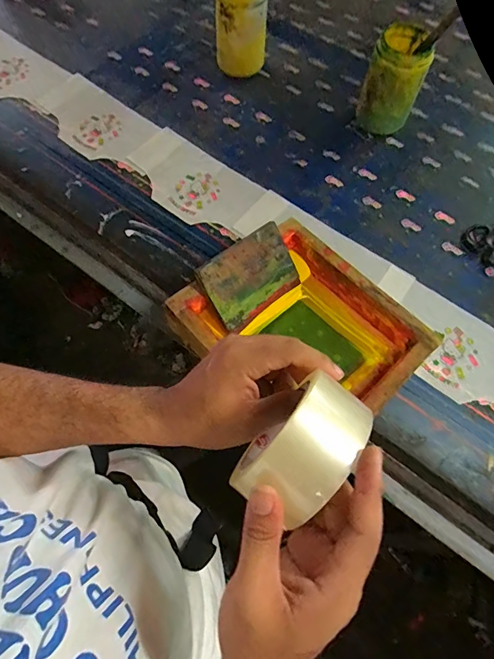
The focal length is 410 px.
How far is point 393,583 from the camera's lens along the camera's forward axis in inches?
54.70

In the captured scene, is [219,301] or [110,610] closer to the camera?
[110,610]

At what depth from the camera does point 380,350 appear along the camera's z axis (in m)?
0.589

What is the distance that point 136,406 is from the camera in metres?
0.331

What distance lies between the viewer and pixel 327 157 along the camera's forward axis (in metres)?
0.755

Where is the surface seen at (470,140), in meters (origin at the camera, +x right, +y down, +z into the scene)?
(0.431, -0.365, 0.792)

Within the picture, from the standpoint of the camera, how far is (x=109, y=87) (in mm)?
805

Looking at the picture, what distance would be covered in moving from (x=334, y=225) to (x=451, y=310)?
0.232 m

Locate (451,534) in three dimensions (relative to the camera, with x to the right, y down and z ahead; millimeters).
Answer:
(257, 259, 516)

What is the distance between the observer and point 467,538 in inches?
20.44

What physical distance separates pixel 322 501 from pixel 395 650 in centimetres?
143.3

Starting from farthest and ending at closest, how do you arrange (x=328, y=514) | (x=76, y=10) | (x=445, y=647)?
(x=445, y=647)
(x=76, y=10)
(x=328, y=514)

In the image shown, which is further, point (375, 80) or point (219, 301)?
point (375, 80)

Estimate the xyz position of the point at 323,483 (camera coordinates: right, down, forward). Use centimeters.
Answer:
(4.6, 9.2, 24.4)

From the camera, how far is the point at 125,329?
1.686m

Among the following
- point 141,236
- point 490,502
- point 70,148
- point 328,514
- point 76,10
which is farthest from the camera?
point 76,10

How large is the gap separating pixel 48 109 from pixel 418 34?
68.1 cm

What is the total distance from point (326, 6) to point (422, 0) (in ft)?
0.770

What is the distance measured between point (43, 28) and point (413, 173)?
0.879 metres

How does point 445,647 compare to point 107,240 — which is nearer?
point 107,240

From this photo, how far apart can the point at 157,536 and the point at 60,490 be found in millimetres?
94

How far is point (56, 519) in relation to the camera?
299 mm

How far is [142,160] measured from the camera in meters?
0.732
